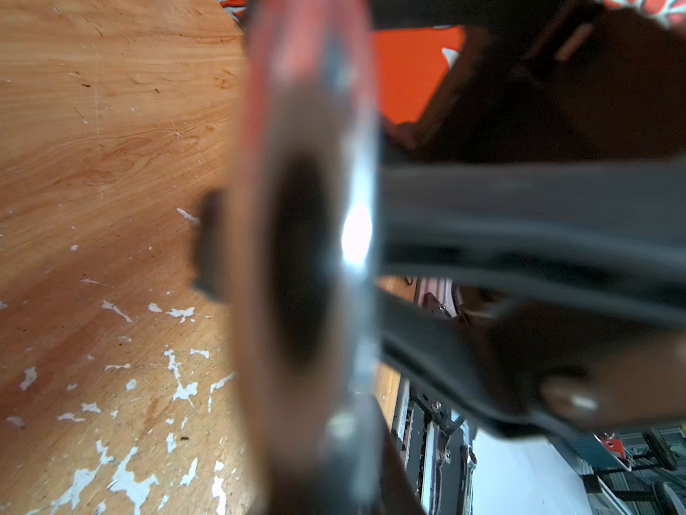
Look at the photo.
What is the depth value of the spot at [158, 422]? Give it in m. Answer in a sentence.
The z-distance from the camera to the spot at [158, 422] is 0.19 metres.
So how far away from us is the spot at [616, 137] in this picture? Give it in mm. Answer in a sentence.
The spot at [616, 137] has a depth from the camera of 61 millimetres.
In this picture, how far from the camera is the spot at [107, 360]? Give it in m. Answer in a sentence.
Relative to the camera, the spot at [107, 360] sits at a depth of 0.18 metres.
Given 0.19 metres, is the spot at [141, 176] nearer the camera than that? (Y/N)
N
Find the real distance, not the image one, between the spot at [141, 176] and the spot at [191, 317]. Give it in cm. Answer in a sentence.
The segment joining the spot at [141, 176] and the spot at [191, 317] has a length of 13 centimetres.
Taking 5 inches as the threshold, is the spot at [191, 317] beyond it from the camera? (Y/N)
Y
